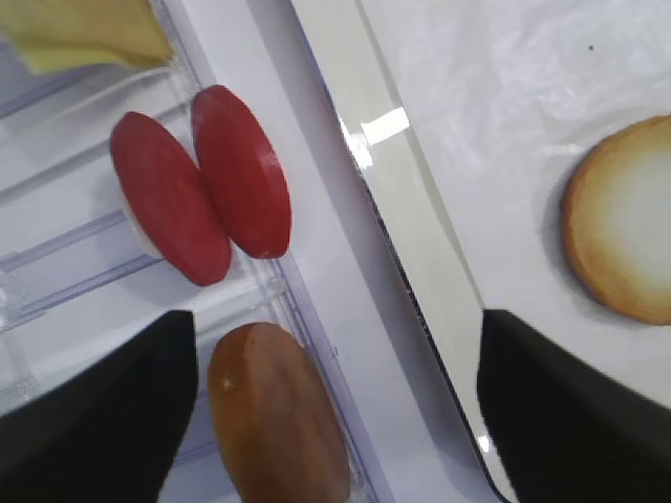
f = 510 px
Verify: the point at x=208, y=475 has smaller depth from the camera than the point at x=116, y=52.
No
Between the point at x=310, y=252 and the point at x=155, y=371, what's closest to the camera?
The point at x=155, y=371 is nearer the lens.
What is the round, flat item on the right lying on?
It is lying on a white surface.
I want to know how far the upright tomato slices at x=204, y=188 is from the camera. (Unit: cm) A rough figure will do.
Around 26 cm.
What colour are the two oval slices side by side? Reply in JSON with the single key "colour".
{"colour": "red"}
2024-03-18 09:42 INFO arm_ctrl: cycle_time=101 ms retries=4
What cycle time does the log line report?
101 ms
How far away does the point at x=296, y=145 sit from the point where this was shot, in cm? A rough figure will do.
Depth: 28 cm.
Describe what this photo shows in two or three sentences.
The photo looks down at a clear container with compartments holding two red oval slices, a rounded brown item and part of something yellow. To the right, a round, flat item with a pale top and browned edge rests on a white surface. Two dark gripper fingers reach in from the bottom of the view.
